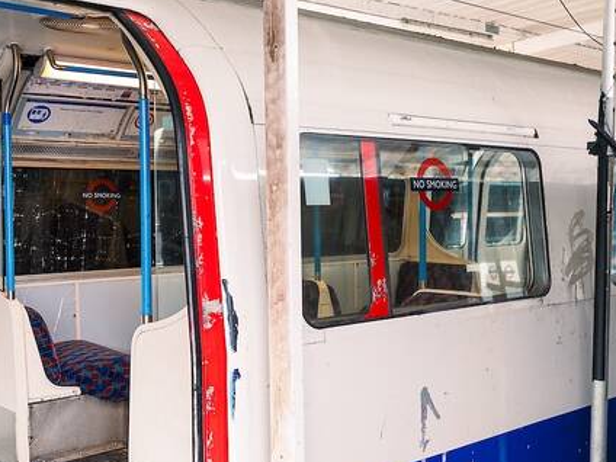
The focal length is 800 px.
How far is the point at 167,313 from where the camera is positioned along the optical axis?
12.5 ft

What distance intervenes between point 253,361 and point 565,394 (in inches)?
78.9

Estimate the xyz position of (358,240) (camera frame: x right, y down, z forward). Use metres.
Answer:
(0.20, 0.04, 3.17)

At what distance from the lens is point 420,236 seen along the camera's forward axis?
340 cm

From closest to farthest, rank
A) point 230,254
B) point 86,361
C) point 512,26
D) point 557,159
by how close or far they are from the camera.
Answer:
point 230,254 < point 557,159 < point 86,361 < point 512,26

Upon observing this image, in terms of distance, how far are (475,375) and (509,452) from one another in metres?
0.49

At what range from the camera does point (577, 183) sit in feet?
13.6

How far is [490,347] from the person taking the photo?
357 cm

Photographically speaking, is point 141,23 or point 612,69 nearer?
point 141,23

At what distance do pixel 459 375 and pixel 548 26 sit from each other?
22.4ft

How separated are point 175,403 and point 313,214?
911mm

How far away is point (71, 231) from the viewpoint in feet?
17.7

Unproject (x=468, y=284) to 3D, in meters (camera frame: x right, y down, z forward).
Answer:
(0.72, 0.24, 3.58)

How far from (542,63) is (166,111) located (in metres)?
2.18

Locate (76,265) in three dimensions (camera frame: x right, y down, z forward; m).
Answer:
(-1.56, 0.23, 5.42)

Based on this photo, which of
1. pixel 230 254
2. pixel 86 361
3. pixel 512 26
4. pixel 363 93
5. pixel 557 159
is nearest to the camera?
pixel 230 254

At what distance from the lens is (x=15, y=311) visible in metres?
4.37

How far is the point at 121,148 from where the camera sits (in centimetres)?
561

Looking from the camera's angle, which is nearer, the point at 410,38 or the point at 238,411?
the point at 238,411

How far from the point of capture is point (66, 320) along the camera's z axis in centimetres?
536

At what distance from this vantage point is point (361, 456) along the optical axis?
9.96 ft

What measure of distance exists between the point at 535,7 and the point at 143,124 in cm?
609

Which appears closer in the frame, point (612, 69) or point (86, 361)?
point (612, 69)
